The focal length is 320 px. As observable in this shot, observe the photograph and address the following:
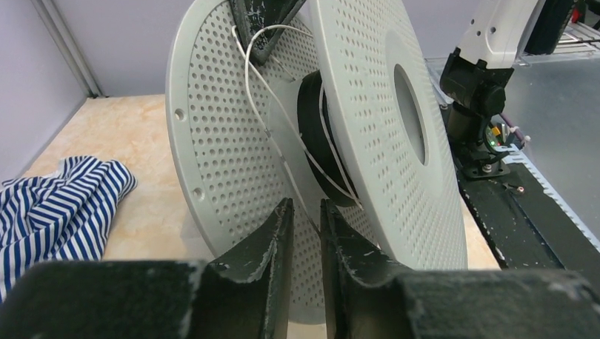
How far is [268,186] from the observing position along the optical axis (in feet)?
0.485

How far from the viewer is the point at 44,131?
639 mm

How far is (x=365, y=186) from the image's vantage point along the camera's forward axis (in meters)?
0.084

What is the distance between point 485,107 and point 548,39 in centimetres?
47.9

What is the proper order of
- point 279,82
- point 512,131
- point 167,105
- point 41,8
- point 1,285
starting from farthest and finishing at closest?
point 41,8 > point 512,131 > point 1,285 > point 279,82 > point 167,105

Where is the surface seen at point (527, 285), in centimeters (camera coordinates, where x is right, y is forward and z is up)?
(2.3, 3.2, -1.2)

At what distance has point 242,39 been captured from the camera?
15.5 centimetres

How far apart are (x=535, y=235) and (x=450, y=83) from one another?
9.39 inches

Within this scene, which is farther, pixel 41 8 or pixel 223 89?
pixel 41 8

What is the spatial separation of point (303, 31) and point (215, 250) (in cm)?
15.0

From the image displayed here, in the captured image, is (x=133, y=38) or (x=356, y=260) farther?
(x=133, y=38)

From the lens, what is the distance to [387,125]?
11.4 cm

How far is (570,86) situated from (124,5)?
37.50 inches

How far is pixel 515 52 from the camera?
0.410 metres

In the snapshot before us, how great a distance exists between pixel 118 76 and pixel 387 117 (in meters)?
0.835

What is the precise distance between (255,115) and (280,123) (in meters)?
0.014

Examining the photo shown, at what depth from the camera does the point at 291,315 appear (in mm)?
139

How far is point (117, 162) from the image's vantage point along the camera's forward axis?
1.656 feet

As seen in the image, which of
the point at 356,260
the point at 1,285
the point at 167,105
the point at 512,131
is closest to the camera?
the point at 356,260

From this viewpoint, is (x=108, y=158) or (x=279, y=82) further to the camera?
(x=108, y=158)

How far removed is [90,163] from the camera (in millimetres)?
494

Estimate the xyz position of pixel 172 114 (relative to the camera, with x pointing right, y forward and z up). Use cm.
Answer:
(-4.7, 11.8, 2.0)

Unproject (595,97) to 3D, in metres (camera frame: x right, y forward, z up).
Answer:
(0.590, 0.619, 0.144)
